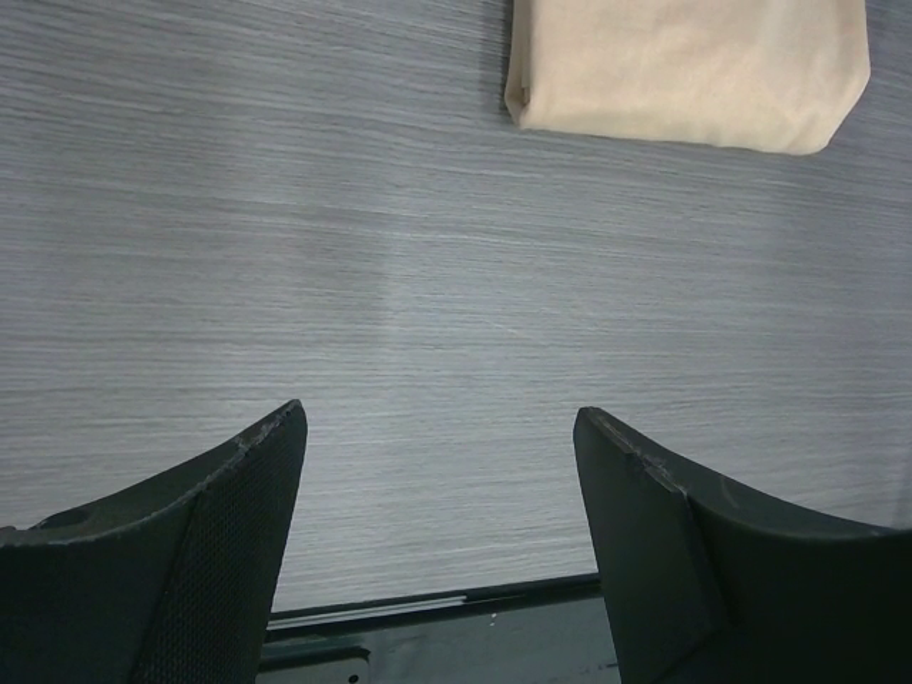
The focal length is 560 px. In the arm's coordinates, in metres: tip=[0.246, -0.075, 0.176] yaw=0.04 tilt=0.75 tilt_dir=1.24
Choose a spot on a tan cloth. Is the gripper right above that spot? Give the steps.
Tan cloth: at (758, 74)
Going straight down, the gripper lands at: (350, 326)
Error right in the picture: about 0.215 m
Error up in the picture: about 0.135 m
Picture right, in the arm's axes = (cos(yaw), sin(yaw)) = (cos(0.04), sin(0.04)) = (0.999, 0.040)
Picture up, in the arm's axes = (-sin(yaw), cos(yaw)) = (-0.040, 0.999)
Move = error right * picture right + error up * picture up = 0.215 * (0.999, 0.040) + 0.135 * (-0.040, 0.999) = (0.209, 0.143) m
Goal = tip + move = (0.246, -0.075) + (0.209, 0.143) = (0.455, 0.068) m
Length of the move = sqrt(0.209^2 + 0.143^2) = 0.253 m
Lined up (within 0.02 m)? 0.253 >= 0.02, so no
